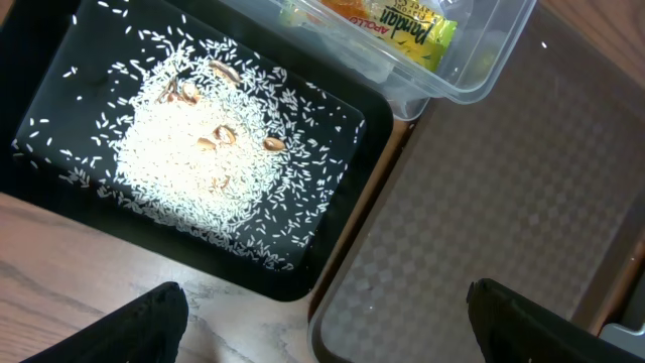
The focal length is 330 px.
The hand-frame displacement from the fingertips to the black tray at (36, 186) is 22.4 centimeters to the left, 4.2 centimeters down and 15.4 centimeters forward.
